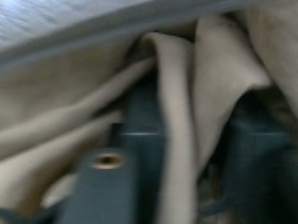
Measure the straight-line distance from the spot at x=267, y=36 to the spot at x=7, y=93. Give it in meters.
roughly 0.069 meters
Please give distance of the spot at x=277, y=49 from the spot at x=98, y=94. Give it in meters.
roughly 0.048 meters
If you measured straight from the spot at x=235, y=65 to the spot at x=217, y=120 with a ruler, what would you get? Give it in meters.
roughly 0.014 meters
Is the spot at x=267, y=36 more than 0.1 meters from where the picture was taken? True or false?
false
